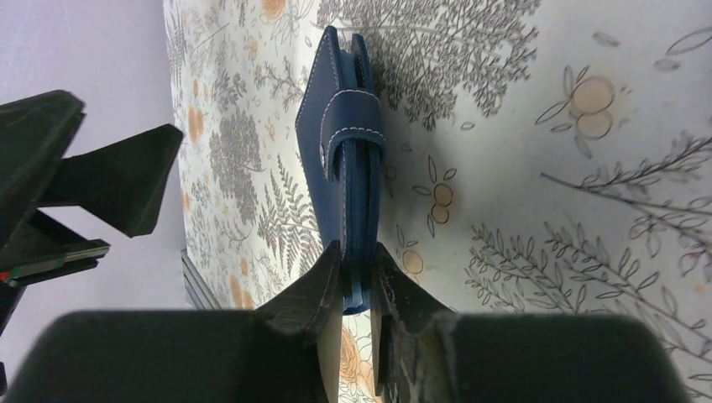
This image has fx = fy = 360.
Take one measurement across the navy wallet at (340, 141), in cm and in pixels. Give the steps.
Actual size ≈ 11.6 cm
Endpoints: (324, 31), (366, 309)
Apparent size = √((366 - 324)² + (309 - 31)²) = 281 px
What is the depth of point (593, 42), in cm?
9.5
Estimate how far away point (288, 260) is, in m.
0.273
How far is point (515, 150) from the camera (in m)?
0.117
